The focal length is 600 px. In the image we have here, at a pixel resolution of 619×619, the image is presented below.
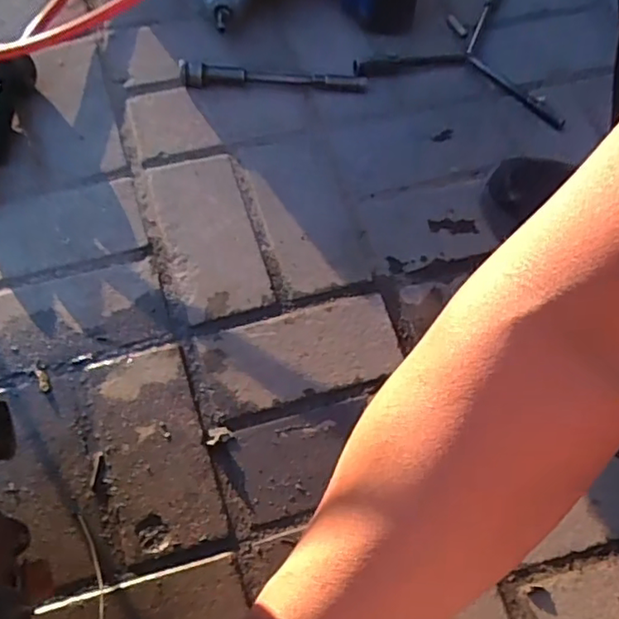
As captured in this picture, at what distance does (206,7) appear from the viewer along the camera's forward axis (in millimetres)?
736

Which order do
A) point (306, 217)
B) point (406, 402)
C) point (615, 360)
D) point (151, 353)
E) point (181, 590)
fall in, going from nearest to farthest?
point (615, 360)
point (406, 402)
point (181, 590)
point (151, 353)
point (306, 217)

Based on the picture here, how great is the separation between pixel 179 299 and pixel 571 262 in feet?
1.413

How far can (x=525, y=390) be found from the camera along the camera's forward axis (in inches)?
8.49

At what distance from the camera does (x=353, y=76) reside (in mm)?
718

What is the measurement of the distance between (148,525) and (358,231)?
0.351m

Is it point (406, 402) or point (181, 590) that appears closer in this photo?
point (406, 402)

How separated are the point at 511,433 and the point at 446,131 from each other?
542mm

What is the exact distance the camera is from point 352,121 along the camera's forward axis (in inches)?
27.57

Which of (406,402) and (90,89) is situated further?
(90,89)

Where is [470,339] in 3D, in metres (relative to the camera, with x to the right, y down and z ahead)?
(0.059, 0.012, 0.224)

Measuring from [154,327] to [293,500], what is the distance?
20.9 cm

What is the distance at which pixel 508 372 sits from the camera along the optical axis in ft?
0.710

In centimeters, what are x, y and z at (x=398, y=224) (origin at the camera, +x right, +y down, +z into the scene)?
(9.0, -8.1, 64.4)

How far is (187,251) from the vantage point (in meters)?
0.608

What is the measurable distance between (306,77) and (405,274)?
25.1cm

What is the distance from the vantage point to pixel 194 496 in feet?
1.604

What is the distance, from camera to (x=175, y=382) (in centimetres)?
54.1

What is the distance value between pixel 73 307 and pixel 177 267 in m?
0.105

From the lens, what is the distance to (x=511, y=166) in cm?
62.8

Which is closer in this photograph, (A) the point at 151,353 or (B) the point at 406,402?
(B) the point at 406,402

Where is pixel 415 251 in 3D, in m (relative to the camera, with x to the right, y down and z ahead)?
(0.106, -0.052, 0.627)

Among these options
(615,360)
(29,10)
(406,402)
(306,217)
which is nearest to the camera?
(615,360)
